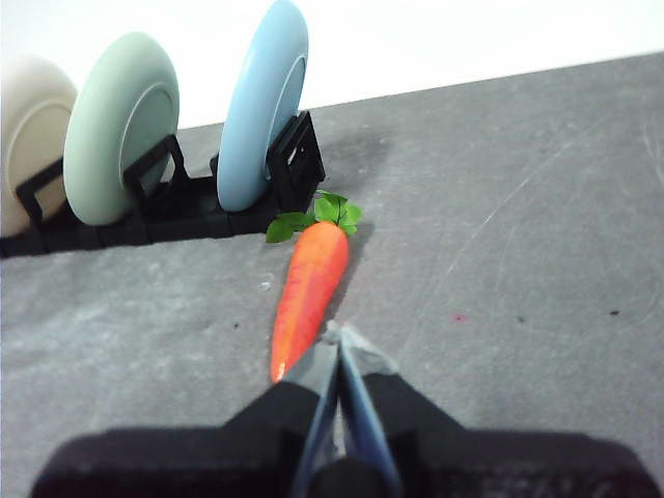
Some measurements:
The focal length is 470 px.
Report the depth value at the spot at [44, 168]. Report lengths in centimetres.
about 50.7 centimetres
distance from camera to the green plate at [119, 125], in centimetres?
about 40.6 centimetres
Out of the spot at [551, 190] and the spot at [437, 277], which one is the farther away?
the spot at [551, 190]
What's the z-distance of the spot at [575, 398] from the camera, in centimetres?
about 23.8 centimetres
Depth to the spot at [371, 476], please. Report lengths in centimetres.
about 7.3 centimetres
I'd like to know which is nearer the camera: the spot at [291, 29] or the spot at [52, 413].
the spot at [52, 413]
